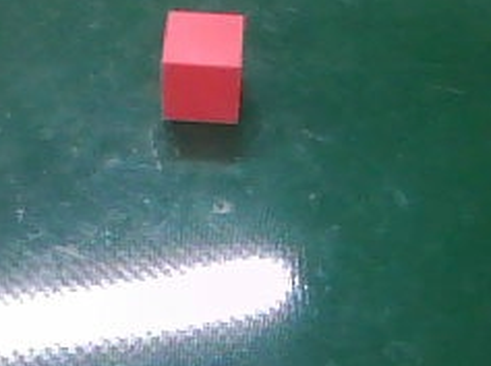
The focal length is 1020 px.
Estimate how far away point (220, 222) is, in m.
0.424
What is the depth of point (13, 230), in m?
0.420
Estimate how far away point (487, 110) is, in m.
0.467
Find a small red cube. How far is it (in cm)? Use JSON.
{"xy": [206, 42], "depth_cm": 44.3}
